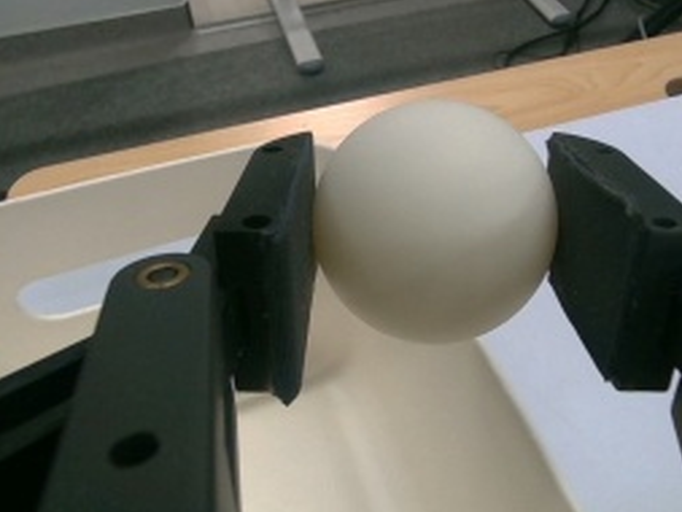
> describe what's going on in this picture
a black robot gripper is holding a smooth off-white ball above a cream-coloured container on a wooden table.
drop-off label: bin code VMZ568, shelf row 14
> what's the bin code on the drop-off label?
it's VMZ568
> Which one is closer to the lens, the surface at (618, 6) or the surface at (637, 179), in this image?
The surface at (637, 179)
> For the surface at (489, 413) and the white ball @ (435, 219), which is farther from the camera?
The surface at (489, 413)
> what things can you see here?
a pale ball, black gripper fingers, a cream tray or box with a slot in it, a wooden table and a grey floor with some cables.
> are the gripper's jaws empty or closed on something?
they're closed on something, with one jaw pressed against each side of it.
